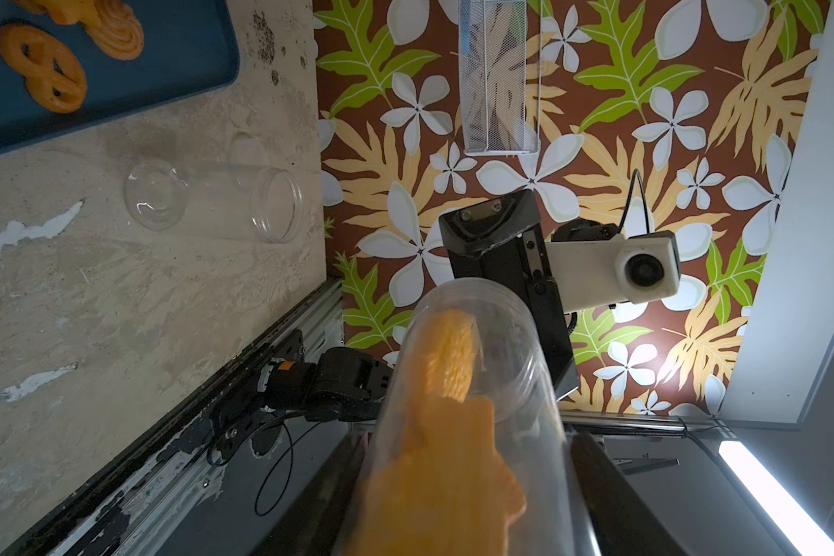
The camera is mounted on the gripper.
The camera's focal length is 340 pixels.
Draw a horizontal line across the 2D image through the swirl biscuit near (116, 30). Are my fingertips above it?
no
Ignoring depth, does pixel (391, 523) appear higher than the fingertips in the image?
no
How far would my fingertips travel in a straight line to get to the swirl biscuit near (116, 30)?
approx. 371 millimetres
